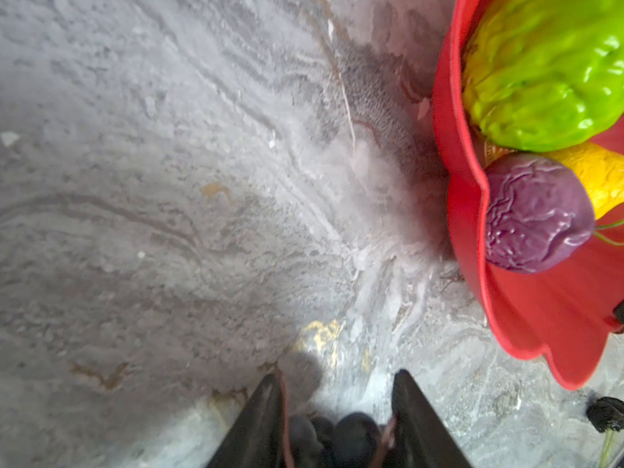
The purple fruit @ x=539, y=217 must be brought in line with the gripper. Does it move left or right in the image?
[A] left
[B] right

[A] left

Judging by the image, which way, down or up, should the bowl @ x=548, y=311 go to reach the purple fruit @ x=539, y=217?
[A] down
[B] up

[B] up

gripper needs to avoid the bowl @ x=548, y=311 — move left or right?
[A] right
[B] left

[B] left

